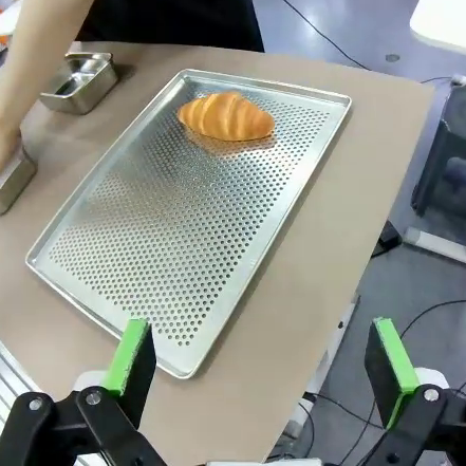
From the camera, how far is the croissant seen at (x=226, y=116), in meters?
0.476
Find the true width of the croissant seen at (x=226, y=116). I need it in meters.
0.064
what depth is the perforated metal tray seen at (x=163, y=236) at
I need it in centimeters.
44.5
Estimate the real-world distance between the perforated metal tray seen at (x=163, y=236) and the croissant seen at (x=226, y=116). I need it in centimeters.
17.1
